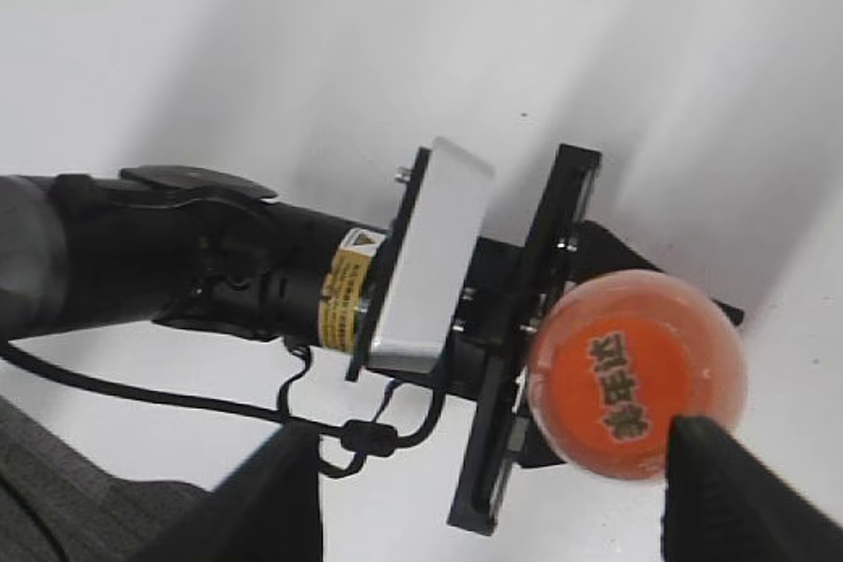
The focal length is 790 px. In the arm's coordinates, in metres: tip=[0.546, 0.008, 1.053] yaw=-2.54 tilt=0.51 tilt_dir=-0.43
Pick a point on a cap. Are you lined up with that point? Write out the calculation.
Cap: at (633, 373)
Spot straight below the gripper: (556, 434)
Gap right in the image: about 0.017 m
Gap up in the image: about 0.014 m
Image right, in the arm's axes = (cos(yaw), sin(yaw)) = (cos(-2.54), sin(-2.54)) = (-0.824, -0.566)
Image up, in the arm's axes = (-sin(yaw), cos(yaw)) = (0.566, -0.824)
Move = gap right * image right + gap up * image up = 0.017 * (-0.824, -0.566) + 0.014 * (0.566, -0.824) = (-0.006, -0.021) m
Target = tip + move = (0.546, 0.008) + (-0.006, -0.021) = (0.540, -0.013) m
Distance to move = sqrt((-0.006)^2 + (-0.021)^2) = 0.022 m
Lined up (within 0.02 m)? 0.022 >= 0.02, so no
